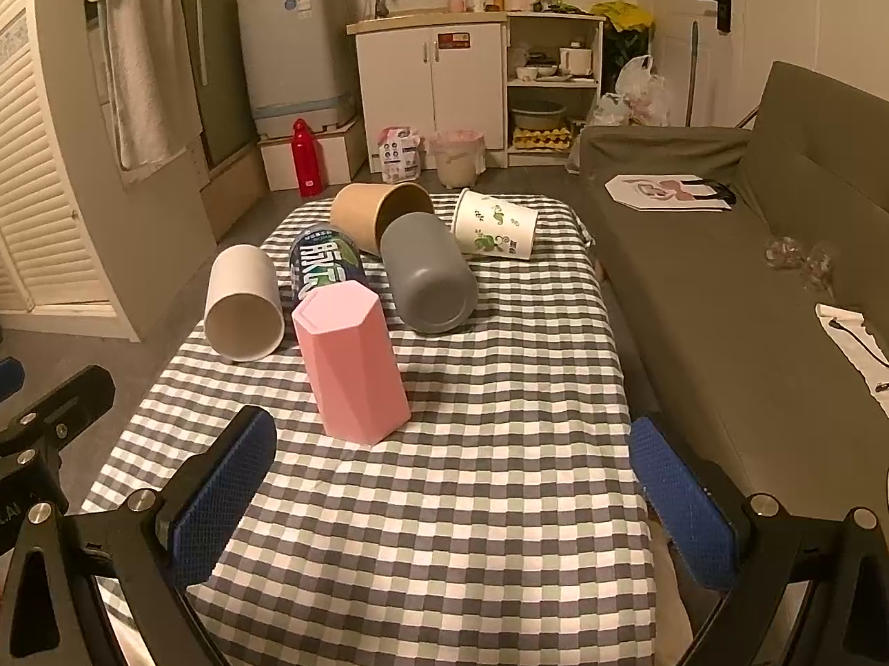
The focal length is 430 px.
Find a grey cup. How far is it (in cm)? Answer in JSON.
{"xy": [433, 287], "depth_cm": 32.8}
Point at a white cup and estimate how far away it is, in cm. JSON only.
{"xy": [246, 324], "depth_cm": 33.3}
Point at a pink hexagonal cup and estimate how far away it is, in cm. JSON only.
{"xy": [342, 330], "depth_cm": 22.5}
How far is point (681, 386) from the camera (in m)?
0.603
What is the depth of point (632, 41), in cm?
176.0
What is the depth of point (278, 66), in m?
1.706
